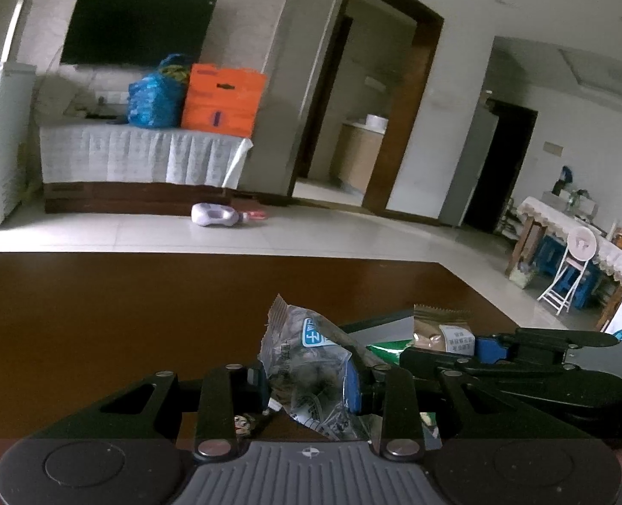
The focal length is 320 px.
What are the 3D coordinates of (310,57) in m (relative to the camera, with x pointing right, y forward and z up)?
(-0.003, 2.214, 1.551)

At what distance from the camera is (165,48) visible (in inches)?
66.61

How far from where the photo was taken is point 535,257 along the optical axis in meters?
2.95

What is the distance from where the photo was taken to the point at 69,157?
1.45m

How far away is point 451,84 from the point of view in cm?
308.3

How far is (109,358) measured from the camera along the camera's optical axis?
0.928 ft

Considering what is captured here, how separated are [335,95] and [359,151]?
89.2 centimetres

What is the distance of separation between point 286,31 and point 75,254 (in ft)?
7.70

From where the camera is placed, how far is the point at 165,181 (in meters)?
1.80

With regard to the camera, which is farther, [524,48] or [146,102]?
[524,48]

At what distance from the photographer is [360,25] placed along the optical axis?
138.97 inches

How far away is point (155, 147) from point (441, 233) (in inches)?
128.38

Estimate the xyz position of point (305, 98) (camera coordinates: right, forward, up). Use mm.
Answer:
(-45, 2378, 1246)

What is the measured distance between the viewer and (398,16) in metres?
3.57

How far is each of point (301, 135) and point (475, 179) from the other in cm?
300.4

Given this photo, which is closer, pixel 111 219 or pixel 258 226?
pixel 111 219

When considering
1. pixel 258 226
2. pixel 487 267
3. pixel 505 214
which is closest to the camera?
pixel 258 226

